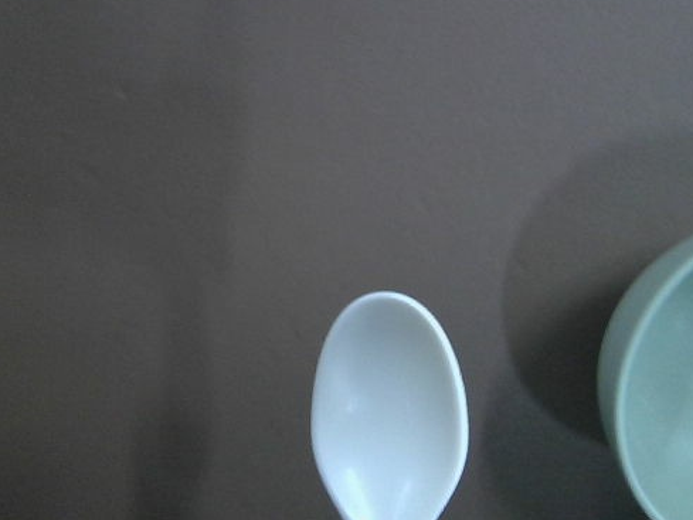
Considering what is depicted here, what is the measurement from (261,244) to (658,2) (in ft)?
0.58

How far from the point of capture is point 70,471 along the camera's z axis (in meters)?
0.26

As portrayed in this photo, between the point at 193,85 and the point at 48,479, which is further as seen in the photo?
the point at 48,479

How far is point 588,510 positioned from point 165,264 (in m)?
0.20

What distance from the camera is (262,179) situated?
247 millimetres

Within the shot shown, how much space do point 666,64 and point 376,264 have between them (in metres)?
0.14

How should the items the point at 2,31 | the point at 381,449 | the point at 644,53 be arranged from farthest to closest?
the point at 644,53
the point at 2,31
the point at 381,449

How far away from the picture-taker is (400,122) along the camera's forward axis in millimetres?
248

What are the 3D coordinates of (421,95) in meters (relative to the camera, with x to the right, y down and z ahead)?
(0.028, -0.062, 0.247)

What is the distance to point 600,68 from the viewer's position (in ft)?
0.82

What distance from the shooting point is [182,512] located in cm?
26.7

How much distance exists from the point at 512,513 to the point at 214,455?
125 mm

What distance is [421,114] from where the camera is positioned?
24.8 centimetres

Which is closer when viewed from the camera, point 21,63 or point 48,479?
point 21,63

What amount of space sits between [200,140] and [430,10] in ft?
0.32

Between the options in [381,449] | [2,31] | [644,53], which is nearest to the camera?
[381,449]

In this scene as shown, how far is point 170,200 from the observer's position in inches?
9.65

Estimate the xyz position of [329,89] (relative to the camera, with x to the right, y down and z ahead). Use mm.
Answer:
(-6, -63, 243)

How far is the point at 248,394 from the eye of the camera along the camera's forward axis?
26.1 cm

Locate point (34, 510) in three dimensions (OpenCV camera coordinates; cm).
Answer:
(-12.3, 9.9, 26.1)

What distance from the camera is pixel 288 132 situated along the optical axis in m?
0.24

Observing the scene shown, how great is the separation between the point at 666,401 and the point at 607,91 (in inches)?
4.94

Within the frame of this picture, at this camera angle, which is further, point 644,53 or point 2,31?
point 644,53
